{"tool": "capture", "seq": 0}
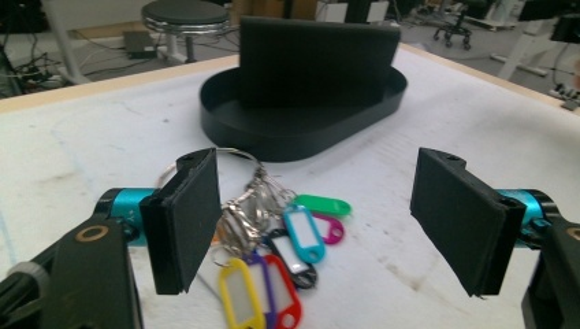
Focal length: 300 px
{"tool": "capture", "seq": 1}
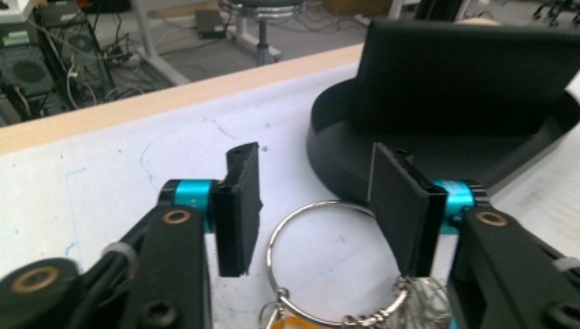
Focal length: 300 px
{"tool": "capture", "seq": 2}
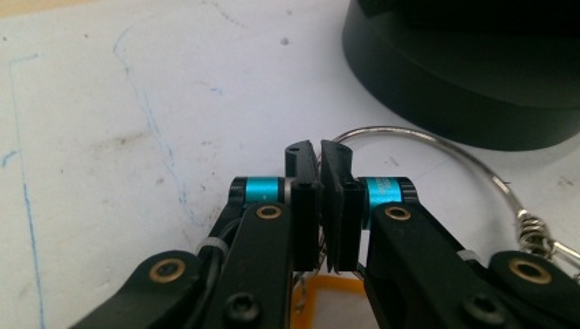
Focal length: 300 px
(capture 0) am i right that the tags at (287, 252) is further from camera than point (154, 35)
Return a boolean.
false
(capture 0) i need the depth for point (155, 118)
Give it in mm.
315
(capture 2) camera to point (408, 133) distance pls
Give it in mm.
149
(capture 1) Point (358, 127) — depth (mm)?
273
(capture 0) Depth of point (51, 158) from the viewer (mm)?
252
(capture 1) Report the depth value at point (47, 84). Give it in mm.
1085
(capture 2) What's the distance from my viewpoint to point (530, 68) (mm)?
186
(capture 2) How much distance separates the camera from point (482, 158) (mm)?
144
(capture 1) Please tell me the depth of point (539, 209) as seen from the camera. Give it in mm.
226
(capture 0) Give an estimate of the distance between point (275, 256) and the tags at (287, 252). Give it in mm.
13
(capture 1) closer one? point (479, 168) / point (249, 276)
point (249, 276)
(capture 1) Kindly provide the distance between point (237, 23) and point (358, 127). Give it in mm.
1842
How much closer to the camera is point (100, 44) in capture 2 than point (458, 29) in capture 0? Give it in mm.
3004
